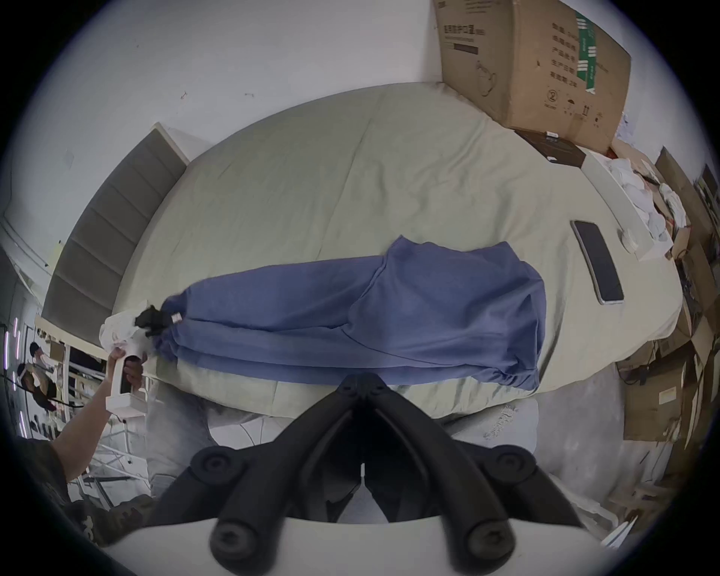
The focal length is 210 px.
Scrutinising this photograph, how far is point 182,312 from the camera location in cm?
30.6

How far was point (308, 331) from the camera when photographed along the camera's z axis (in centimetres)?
24.3

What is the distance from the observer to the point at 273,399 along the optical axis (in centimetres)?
22.9

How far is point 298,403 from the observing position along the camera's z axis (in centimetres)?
22.3

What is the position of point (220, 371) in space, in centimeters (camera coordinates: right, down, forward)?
(-20.4, 12.1, 25.4)

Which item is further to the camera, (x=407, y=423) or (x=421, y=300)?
(x=421, y=300)

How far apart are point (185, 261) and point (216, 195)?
223 mm

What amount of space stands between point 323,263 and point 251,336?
0.136m

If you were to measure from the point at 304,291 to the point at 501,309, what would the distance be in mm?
233

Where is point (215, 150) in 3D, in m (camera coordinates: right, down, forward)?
(-0.735, -0.700, 0.766)

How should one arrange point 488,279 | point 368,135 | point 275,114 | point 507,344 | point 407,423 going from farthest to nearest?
point 275,114 > point 368,135 > point 488,279 > point 507,344 > point 407,423

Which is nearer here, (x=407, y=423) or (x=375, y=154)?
(x=407, y=423)

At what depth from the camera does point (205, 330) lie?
0.872 ft

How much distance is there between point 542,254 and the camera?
0.770 feet

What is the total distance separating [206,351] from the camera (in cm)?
25.7

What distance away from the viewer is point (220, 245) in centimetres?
37.4

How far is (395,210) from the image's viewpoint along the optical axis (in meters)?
0.312

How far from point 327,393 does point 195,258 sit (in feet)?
1.347

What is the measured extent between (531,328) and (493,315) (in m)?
0.053

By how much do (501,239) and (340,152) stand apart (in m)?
0.381

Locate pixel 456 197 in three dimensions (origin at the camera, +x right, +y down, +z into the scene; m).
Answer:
(0.157, -0.147, 0.303)

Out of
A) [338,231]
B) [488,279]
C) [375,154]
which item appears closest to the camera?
[488,279]

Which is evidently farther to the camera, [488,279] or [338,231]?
[338,231]
